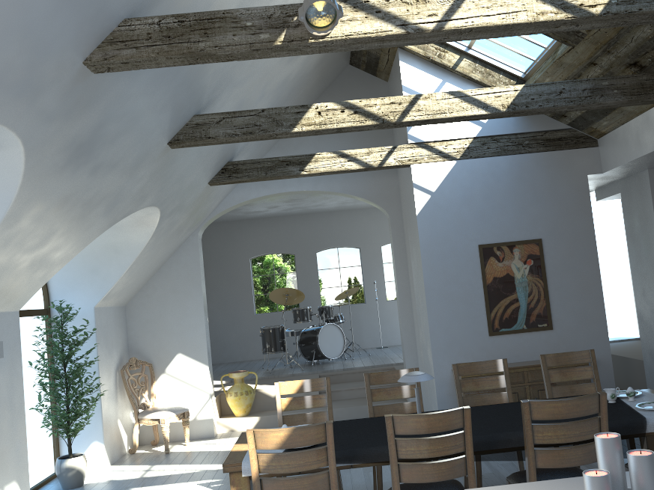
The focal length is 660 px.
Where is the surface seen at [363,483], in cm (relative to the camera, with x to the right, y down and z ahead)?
(32, 211, 586)

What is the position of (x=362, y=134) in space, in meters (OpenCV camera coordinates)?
(0.49, -1.50, 8.98)

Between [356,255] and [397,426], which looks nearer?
[397,426]

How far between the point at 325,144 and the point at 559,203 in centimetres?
315

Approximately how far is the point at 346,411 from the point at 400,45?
611 centimetres

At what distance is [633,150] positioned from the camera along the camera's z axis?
687cm

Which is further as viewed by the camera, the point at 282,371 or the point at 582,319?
the point at 282,371

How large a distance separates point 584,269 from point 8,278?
233 inches

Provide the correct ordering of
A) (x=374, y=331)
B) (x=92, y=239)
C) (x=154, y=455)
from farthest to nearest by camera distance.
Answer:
(x=374, y=331) → (x=154, y=455) → (x=92, y=239)

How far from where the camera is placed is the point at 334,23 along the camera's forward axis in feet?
11.4

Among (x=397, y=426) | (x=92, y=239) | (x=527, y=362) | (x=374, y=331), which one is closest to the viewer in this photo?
(x=397, y=426)

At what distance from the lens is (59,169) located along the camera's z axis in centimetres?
443

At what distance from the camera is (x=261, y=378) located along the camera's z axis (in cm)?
1050

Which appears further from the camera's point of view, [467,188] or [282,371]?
[282,371]

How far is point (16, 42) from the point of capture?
3137 millimetres

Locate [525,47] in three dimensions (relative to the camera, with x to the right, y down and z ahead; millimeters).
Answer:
(2116, -2108, 7029)

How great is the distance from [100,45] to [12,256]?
6.34ft

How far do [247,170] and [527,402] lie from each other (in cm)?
487

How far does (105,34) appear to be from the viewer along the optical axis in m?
3.69

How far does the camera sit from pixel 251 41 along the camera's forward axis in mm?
3718

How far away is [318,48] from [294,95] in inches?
163

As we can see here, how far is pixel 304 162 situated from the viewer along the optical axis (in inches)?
302

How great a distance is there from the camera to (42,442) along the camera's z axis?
7.15 m
